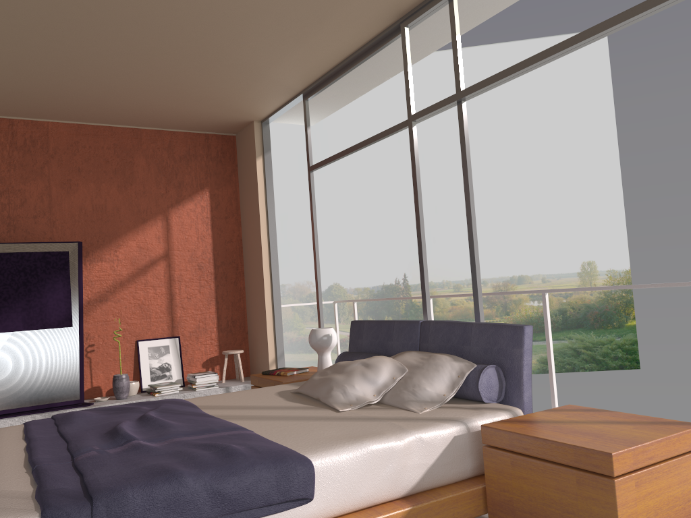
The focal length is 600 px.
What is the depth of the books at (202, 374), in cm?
636.1
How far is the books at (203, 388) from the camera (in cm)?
634.8
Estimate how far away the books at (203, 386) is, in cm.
635.4
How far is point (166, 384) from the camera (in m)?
6.16
